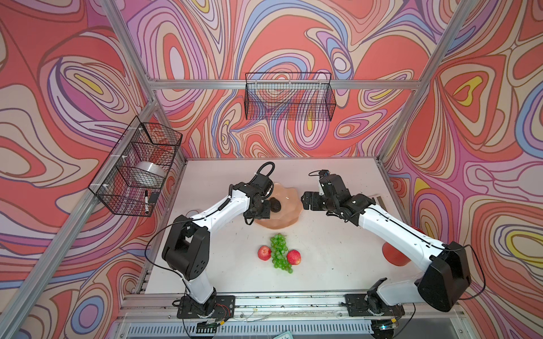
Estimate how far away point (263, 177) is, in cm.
72.1
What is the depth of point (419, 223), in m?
0.96
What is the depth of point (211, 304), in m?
0.66
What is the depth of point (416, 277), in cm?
52.2
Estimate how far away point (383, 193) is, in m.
1.08
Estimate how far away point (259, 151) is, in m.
1.24
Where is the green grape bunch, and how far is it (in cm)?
(278, 246), 84.5 cm
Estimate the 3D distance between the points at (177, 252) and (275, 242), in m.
0.45
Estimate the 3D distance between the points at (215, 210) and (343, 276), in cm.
60.4
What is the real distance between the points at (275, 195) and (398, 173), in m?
0.69
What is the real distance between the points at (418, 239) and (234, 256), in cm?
66.3
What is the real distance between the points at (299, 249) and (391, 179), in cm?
71.4
